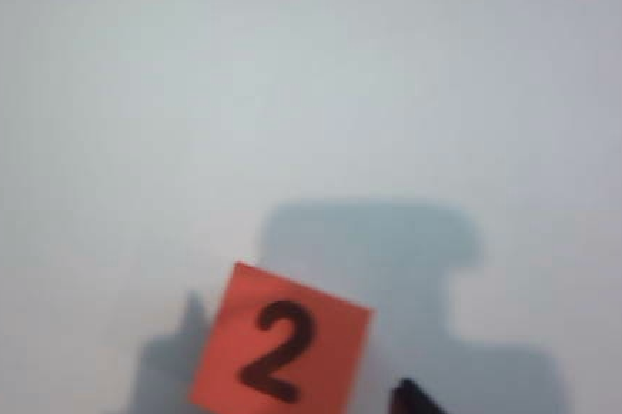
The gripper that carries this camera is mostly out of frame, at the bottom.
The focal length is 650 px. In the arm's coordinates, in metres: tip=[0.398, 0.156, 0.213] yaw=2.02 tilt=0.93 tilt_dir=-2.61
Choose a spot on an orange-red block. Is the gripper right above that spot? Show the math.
Orange-red block: pixel (281, 356)
Going straight down, the gripper lands at: (235, 405)
Error right in the picture ≈ 0.015 m
Error up in the picture ≈ 0.016 m
Picture right, in the arm's axes = (cos(yaw), sin(yaw)) = (cos(2.02), sin(2.02)) = (-0.434, 0.901)
Picture up, in the arm's axes = (-sin(yaw), cos(yaw)) = (-0.901, -0.434)
Move = error right × picture right + error up × picture up = 0.015 × (-0.434, 0.901) + 0.016 × (-0.901, -0.434) = (-0.021, 0.007) m
Target = tip + move = (0.398, 0.156) + (-0.021, 0.007) = (0.377, 0.163) m
Distance to move = √((-0.021)² + 0.007²) = 0.022 m
Lined up (within 0.02 m)? 0.022 ≥ 0.02, so no
